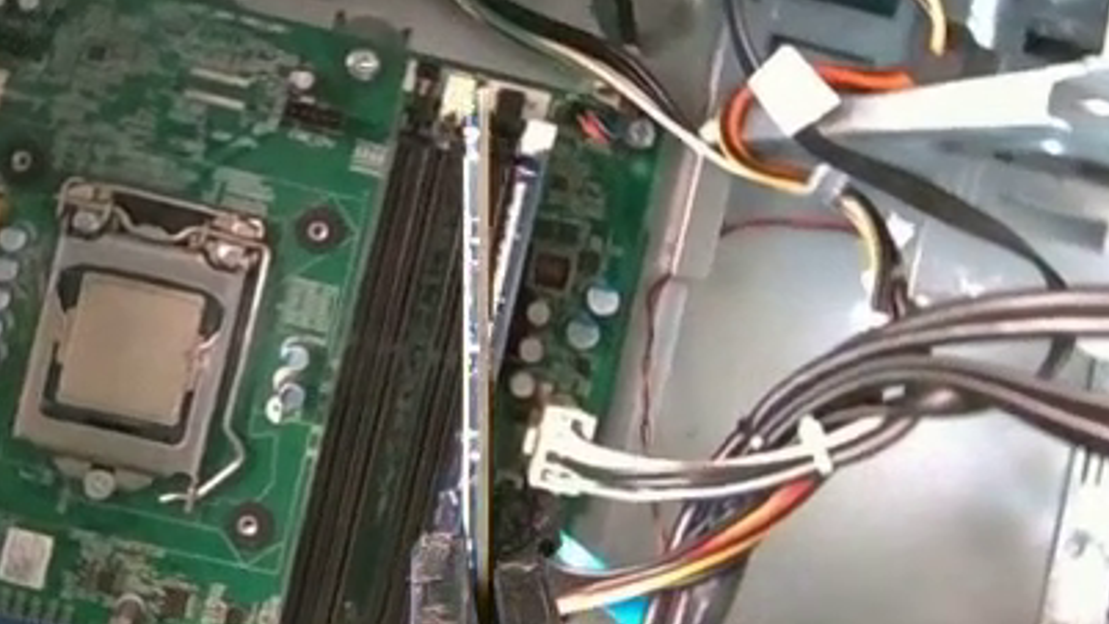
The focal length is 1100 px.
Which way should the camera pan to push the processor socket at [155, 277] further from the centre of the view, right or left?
Right.
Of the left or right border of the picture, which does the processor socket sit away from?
Right.
